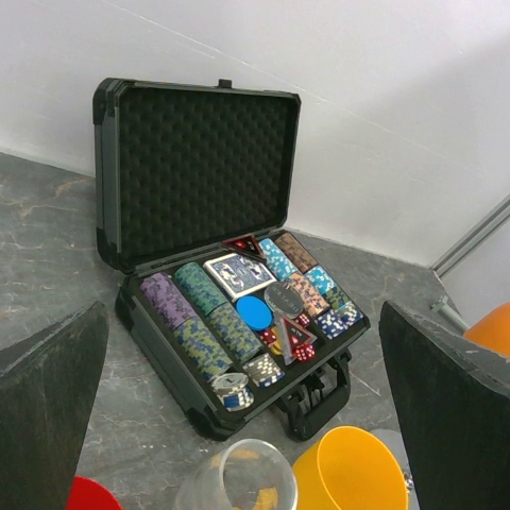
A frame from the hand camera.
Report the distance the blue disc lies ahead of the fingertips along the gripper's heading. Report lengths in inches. 9.3
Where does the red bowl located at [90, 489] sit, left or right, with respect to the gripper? left
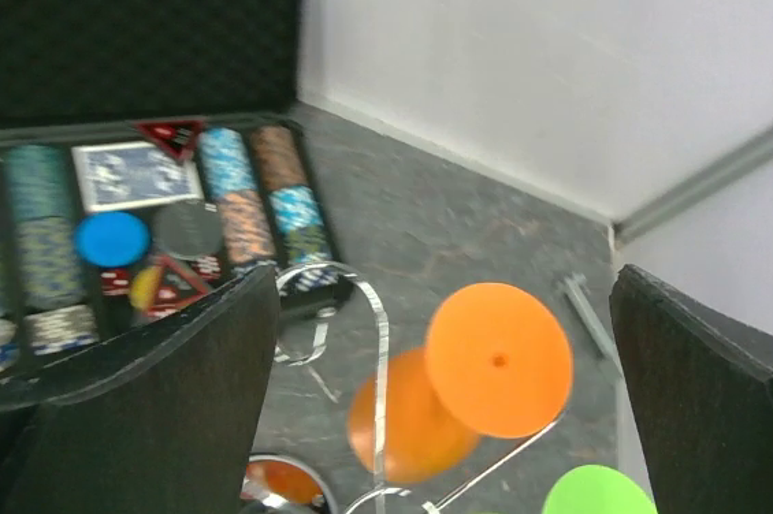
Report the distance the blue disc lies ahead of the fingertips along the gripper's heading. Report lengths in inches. 8.6
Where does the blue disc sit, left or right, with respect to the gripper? left
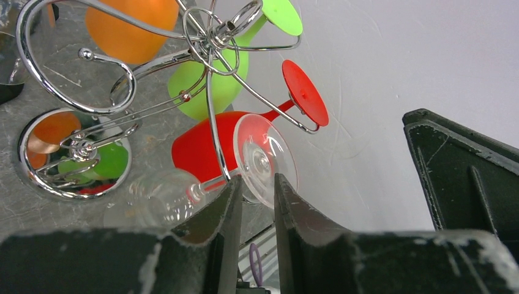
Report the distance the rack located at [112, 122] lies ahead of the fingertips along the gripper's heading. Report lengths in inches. 8.9
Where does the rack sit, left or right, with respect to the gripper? left
